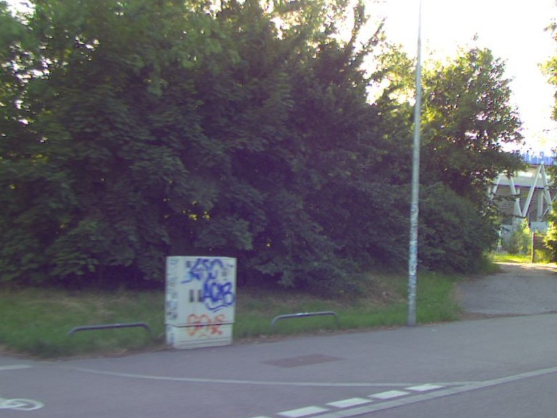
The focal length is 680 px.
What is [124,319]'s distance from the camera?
41.1 feet

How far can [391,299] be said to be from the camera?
19.5m

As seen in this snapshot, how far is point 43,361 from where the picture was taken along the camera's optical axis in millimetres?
9086

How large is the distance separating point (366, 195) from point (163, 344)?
11.9 metres

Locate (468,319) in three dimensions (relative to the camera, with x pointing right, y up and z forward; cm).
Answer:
(446, -251, 1592)

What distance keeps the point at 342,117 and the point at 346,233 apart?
5.75 meters

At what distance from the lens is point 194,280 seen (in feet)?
35.8

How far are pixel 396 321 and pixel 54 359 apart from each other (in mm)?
7995

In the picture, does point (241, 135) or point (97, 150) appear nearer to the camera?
point (97, 150)

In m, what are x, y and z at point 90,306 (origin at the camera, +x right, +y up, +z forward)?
(-3.87, -1.92, 13.61)

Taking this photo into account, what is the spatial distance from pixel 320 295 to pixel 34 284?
299 inches

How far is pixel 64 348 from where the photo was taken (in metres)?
9.76

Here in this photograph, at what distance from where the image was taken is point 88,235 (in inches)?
565

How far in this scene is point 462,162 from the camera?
31933mm

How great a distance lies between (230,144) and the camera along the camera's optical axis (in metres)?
18.7

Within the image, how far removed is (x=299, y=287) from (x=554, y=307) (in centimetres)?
761

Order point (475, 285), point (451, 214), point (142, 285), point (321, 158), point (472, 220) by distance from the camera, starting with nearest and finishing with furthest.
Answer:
point (142, 285) → point (321, 158) → point (475, 285) → point (451, 214) → point (472, 220)

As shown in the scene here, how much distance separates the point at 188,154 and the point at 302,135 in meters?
4.07

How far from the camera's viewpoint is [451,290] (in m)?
22.0

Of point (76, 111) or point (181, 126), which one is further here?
point (181, 126)

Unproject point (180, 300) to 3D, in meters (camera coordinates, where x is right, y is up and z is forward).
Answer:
(-1.58, -1.42, 10.70)

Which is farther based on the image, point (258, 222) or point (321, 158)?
point (258, 222)

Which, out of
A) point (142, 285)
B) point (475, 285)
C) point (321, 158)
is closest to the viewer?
point (142, 285)
